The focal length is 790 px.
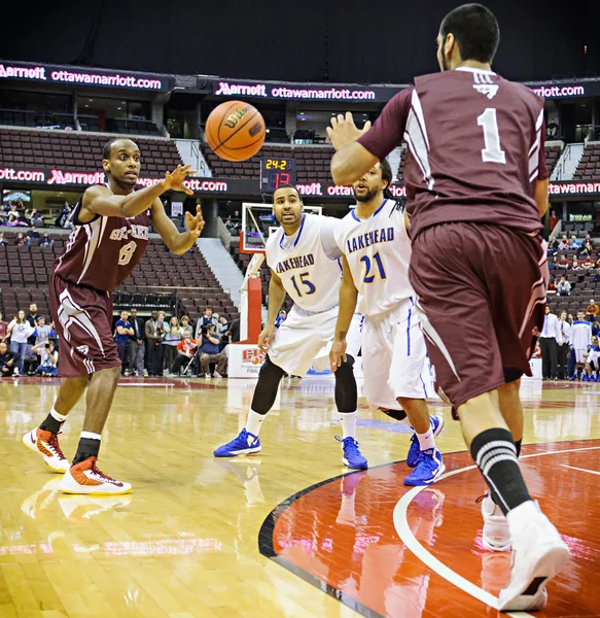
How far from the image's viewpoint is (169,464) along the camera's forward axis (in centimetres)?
538

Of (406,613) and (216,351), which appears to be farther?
(216,351)

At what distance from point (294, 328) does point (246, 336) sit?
1244 cm

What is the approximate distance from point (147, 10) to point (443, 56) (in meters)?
36.8

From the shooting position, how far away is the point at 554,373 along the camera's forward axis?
19859mm

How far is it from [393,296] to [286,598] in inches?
108

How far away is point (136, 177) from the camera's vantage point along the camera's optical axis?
499cm

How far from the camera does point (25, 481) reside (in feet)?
15.2

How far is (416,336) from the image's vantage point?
4.80 m

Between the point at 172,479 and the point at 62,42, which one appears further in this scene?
the point at 62,42

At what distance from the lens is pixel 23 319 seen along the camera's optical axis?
17.3 m

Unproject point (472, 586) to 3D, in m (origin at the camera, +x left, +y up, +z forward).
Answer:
(-0.58, -0.93, 2.64)

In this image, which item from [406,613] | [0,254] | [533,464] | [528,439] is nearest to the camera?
[406,613]

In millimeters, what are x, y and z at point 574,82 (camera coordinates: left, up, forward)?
(-12180, 10013, 34812)

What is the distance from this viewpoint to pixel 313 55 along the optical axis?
37.8 metres

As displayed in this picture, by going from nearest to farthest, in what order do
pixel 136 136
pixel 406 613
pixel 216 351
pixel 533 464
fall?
pixel 406 613 < pixel 533 464 < pixel 216 351 < pixel 136 136

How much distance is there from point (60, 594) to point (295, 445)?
3.94 meters

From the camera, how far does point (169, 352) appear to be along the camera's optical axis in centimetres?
1934

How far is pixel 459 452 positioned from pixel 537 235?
12.0ft

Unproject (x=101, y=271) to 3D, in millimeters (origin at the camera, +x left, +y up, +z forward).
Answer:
(1207, 228, 4773)

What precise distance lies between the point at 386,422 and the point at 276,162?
1704cm

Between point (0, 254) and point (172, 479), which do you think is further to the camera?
point (0, 254)

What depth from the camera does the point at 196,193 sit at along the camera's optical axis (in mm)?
33750
